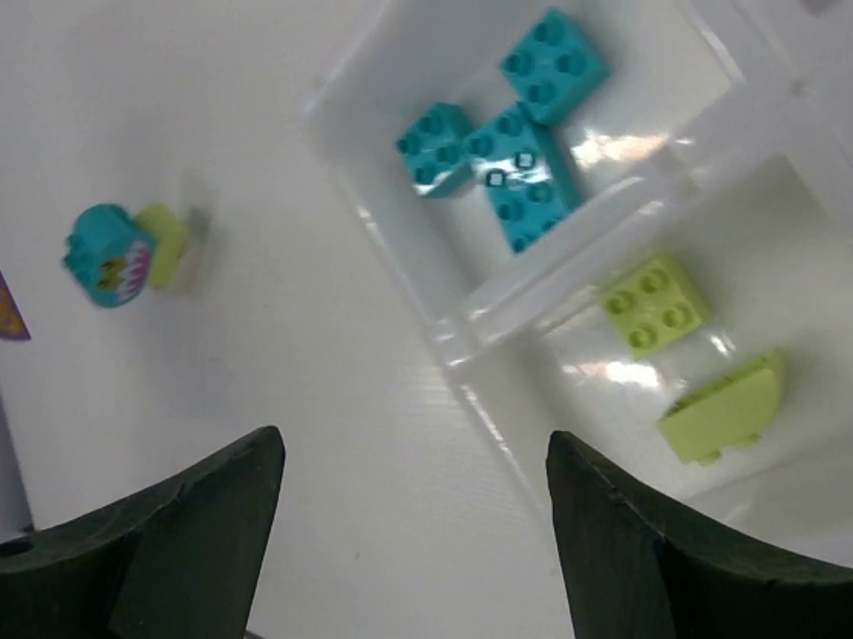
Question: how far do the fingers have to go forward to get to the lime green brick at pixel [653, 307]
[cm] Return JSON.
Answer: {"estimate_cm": 8.9}

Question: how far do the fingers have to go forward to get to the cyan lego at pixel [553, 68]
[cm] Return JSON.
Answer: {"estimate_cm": 16.0}

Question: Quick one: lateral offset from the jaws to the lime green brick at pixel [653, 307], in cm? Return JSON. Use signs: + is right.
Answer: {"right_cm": 9.1}

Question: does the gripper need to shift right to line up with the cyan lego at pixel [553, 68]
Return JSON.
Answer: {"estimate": true}

